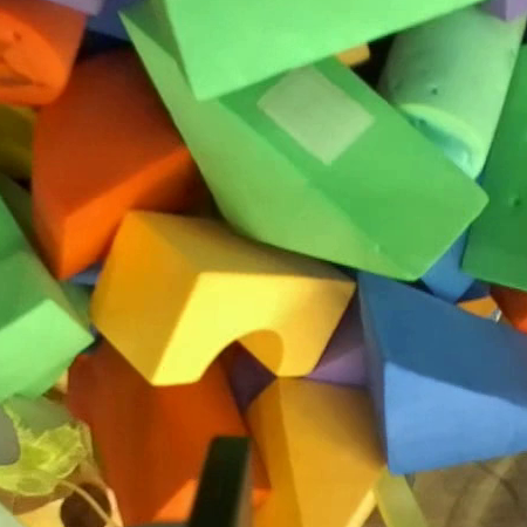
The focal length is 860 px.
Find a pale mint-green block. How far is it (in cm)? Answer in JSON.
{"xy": [449, 73], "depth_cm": 24.9}
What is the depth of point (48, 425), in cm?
31.5
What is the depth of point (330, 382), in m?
0.336
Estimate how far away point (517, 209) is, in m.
0.284
